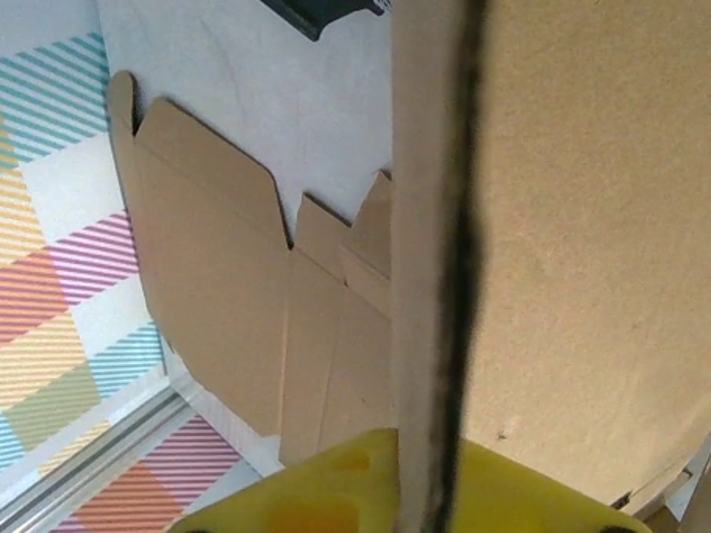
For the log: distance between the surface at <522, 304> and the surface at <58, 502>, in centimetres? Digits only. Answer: 76.7
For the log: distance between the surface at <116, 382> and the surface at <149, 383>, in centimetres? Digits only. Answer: 5.8
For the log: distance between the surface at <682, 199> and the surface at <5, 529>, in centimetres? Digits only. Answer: 78.8
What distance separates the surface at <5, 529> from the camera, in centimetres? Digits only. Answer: 70.2
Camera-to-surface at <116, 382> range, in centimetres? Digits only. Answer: 72.9
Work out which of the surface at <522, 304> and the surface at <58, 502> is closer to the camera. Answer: surface at <522, 304>
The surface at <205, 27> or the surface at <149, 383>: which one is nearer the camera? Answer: surface at <205, 27>
